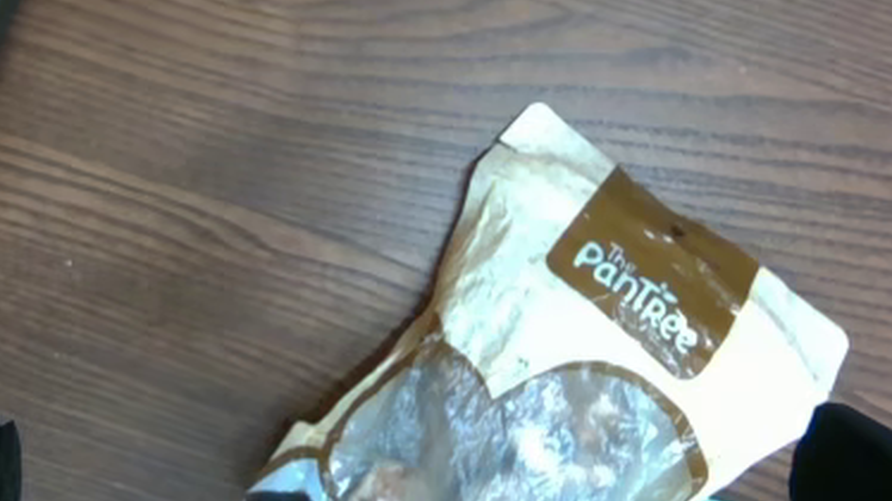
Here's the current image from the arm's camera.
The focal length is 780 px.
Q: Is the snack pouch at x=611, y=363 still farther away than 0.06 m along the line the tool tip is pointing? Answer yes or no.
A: Yes.
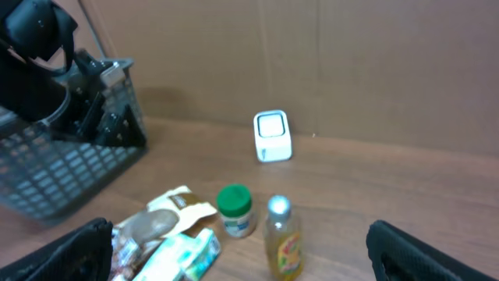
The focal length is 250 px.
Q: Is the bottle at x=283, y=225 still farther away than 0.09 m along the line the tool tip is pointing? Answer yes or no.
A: Yes.
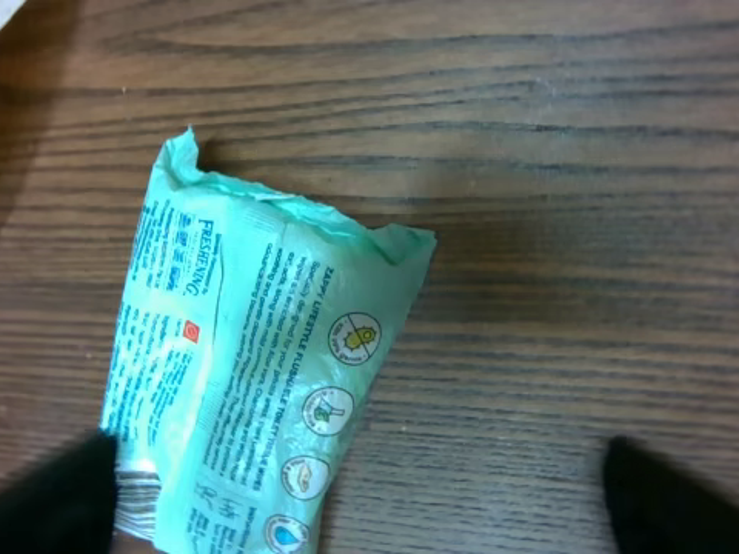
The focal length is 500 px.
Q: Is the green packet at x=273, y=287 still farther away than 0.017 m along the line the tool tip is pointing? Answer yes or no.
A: Yes.
